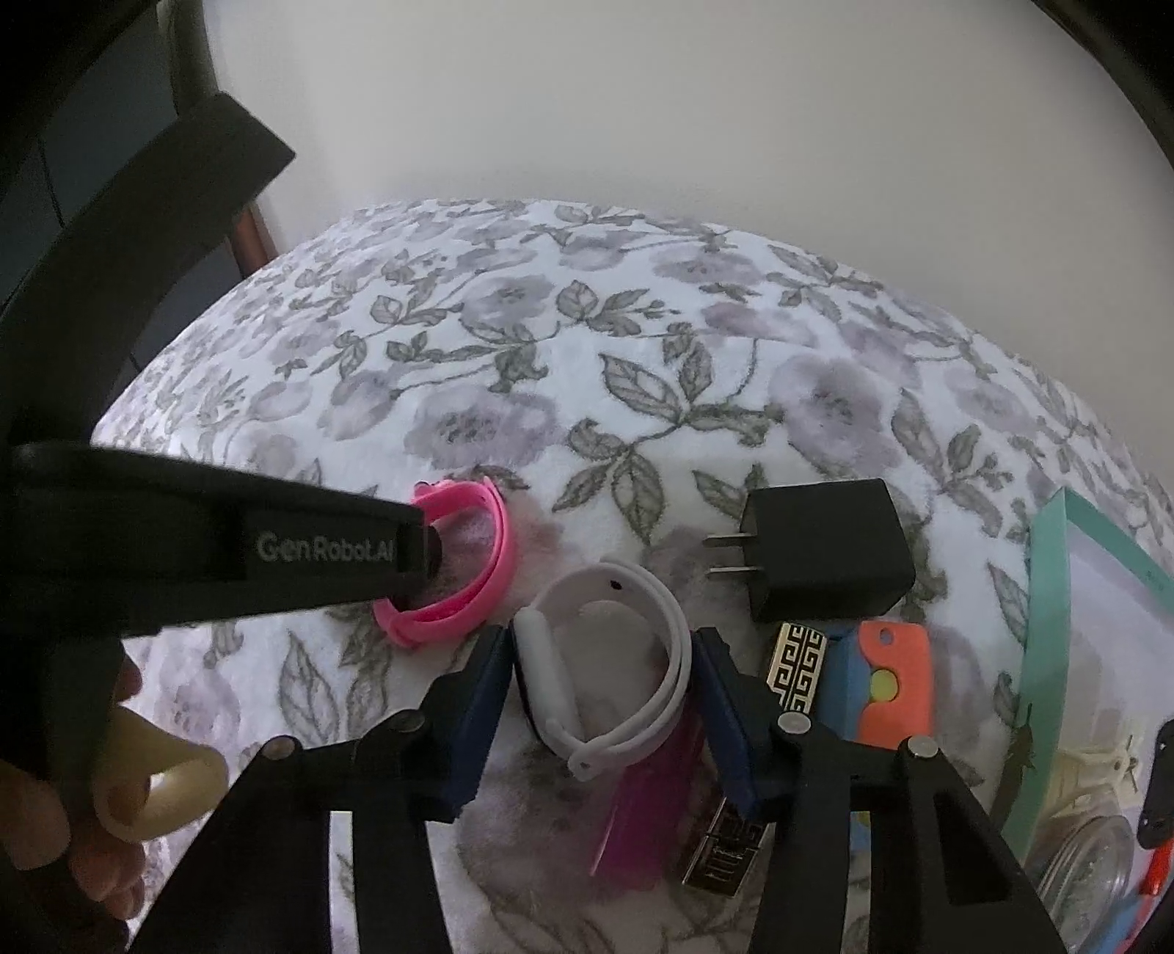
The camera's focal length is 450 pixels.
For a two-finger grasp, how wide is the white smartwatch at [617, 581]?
It's about 0.045 metres across.
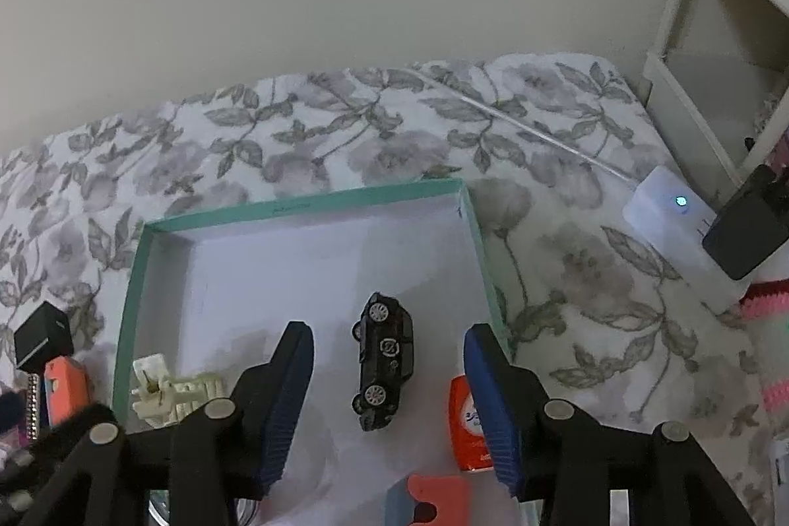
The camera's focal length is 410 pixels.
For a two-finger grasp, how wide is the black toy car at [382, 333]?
It's about 0.028 metres across.
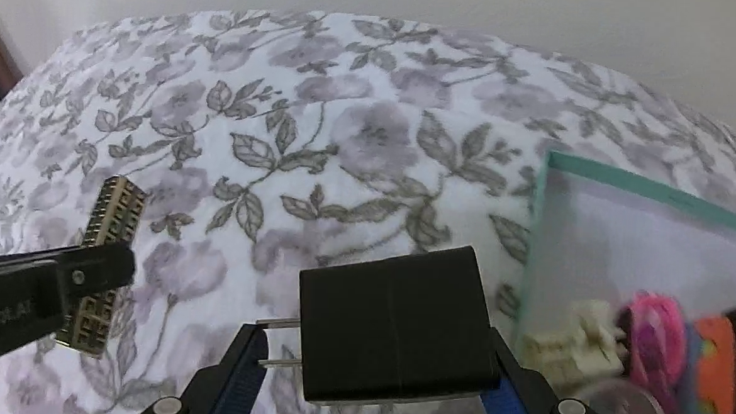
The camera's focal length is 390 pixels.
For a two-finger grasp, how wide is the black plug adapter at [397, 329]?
It's about 0.049 metres across.
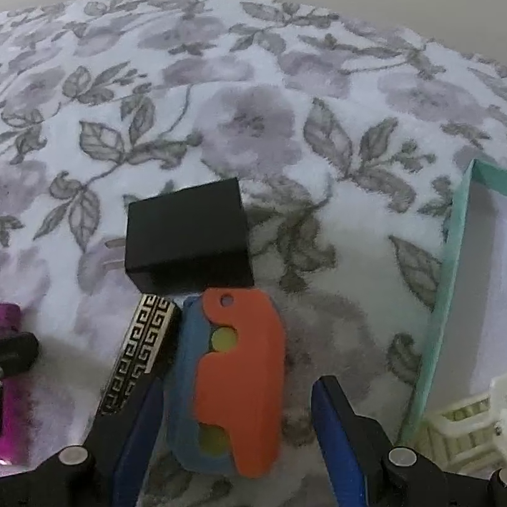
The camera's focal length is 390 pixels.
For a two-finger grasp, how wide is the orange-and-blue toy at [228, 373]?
It's about 0.042 metres across.
